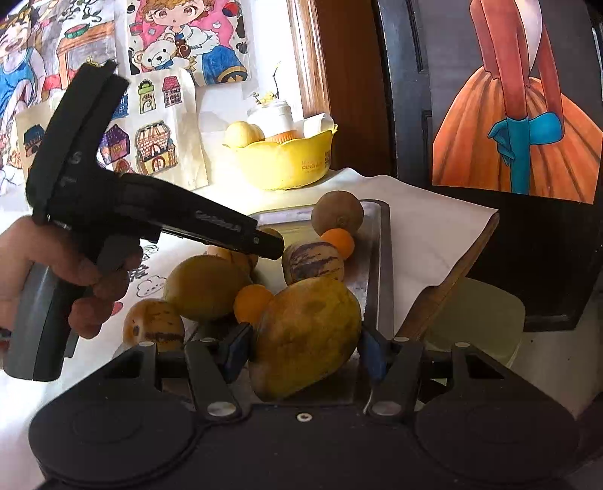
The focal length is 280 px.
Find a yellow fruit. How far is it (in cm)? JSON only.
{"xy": [308, 332], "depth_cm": 11.0}
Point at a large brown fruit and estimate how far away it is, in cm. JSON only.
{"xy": [338, 208], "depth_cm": 27.2}
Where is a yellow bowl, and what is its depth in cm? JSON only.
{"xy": [294, 164], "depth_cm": 44.7}
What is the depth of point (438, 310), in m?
0.208
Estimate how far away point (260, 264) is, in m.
0.288
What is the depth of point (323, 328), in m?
0.111
